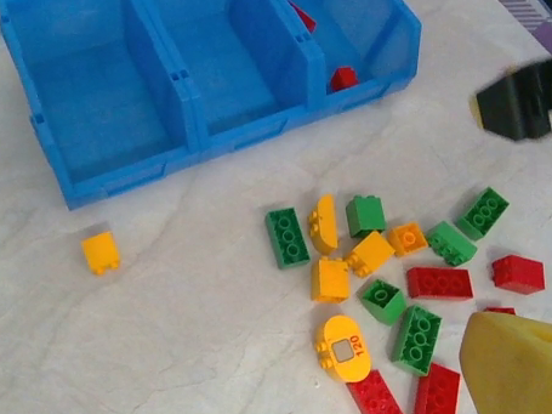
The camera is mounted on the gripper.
gripper advance to level with the yellow brick seen at x=330, y=282 - 32.5 centimetres
the yellow brick seen at x=330, y=282 left or right of hand - right
